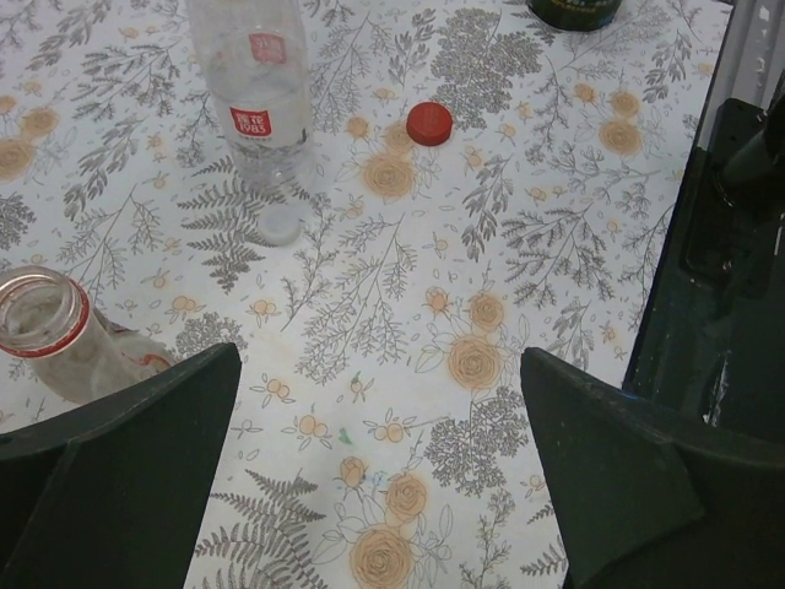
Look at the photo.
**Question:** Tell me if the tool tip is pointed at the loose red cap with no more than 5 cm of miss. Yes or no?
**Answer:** no

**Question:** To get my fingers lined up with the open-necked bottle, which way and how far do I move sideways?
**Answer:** 14.4 cm to the left

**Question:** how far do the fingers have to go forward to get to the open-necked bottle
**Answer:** 3.8 cm

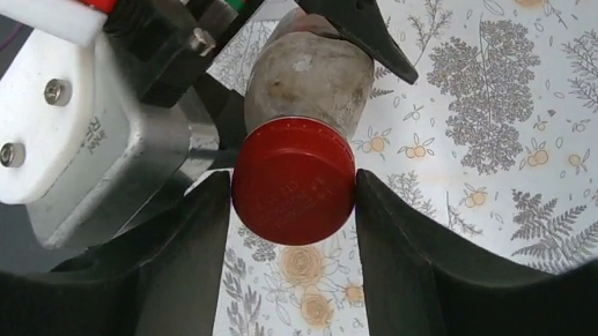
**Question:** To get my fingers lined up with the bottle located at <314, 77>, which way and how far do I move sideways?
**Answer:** 0.8 cm to the right

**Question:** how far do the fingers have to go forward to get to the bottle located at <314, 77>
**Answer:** 4.9 cm

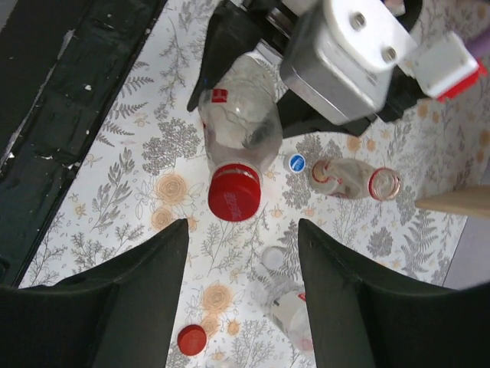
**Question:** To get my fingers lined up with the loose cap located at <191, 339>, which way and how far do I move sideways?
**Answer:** 7.2 cm to the left

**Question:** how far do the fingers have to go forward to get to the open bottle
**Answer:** 4.9 cm

